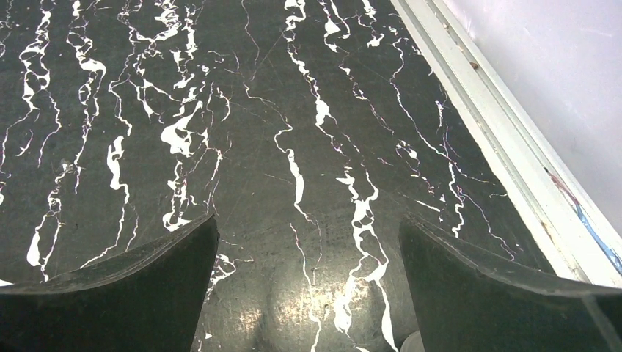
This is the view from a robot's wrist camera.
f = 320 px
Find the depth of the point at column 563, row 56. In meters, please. 0.253 meters
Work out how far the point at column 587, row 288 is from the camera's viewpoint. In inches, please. 2.5 inches
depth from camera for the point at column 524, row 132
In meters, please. 0.272 meters
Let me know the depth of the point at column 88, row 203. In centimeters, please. 24.5 centimeters
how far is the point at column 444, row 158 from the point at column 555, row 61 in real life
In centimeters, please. 12.8 centimeters
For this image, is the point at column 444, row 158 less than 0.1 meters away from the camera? no
